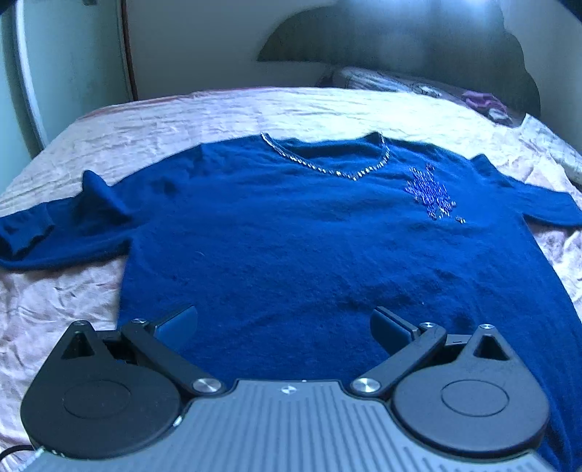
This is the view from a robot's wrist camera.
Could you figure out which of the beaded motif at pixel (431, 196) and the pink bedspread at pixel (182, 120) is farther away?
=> pink bedspread
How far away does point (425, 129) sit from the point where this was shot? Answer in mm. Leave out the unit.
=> 444
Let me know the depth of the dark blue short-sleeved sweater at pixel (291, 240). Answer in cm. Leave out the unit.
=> 21.8
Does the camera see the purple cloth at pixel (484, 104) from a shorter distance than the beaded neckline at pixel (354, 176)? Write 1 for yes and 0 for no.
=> 0
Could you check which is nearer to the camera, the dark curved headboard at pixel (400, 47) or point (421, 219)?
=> point (421, 219)
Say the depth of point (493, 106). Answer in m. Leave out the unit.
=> 0.802
